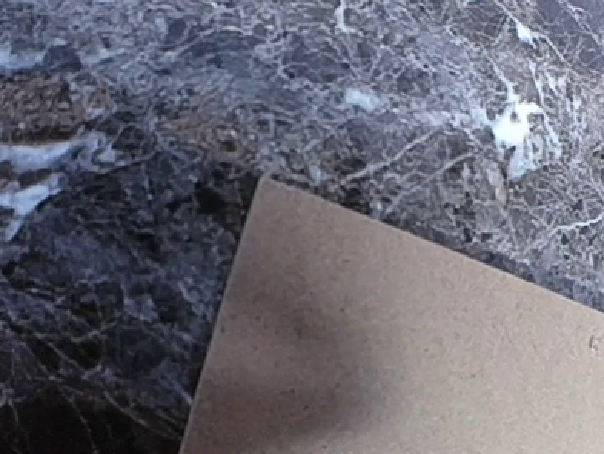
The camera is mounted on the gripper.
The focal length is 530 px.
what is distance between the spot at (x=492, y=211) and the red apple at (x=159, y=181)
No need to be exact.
Can't see any red apple.

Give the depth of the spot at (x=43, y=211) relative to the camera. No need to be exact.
Around 0.09 m.

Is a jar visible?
No.

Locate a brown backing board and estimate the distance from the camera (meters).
(x=466, y=417), 0.13 m

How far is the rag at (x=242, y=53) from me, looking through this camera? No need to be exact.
Not in the image.

